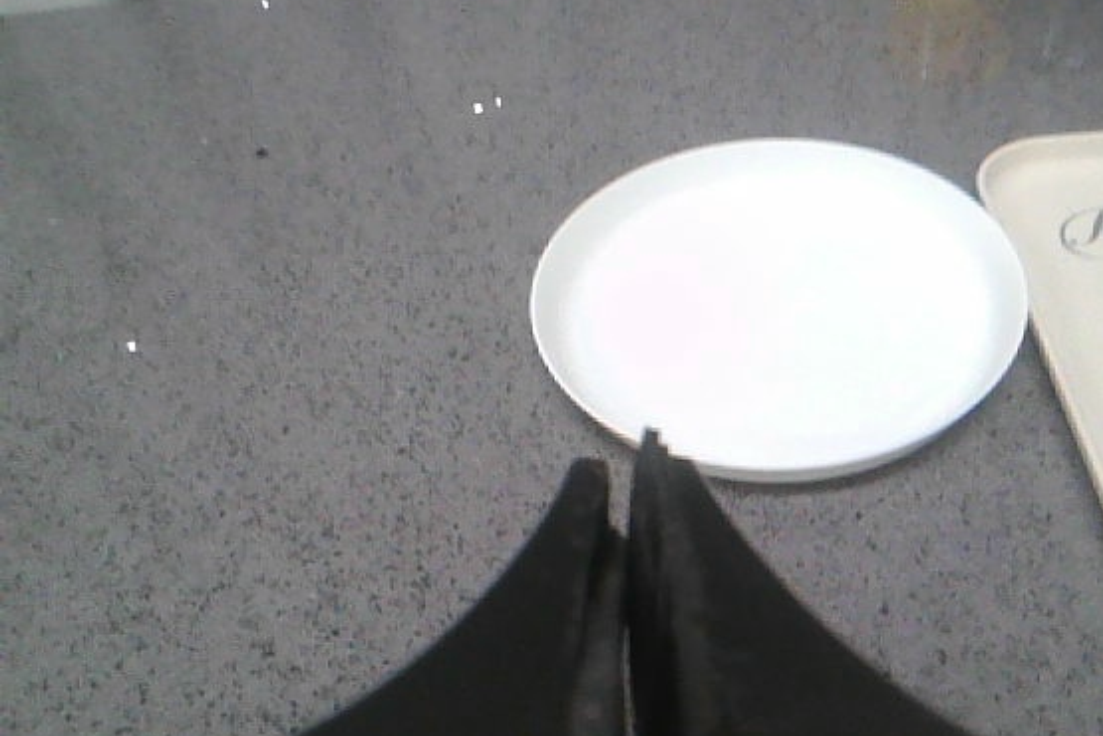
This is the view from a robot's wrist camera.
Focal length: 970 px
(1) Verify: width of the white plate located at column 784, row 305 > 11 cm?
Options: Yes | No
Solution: Yes
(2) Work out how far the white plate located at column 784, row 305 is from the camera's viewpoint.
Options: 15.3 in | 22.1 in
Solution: 15.3 in
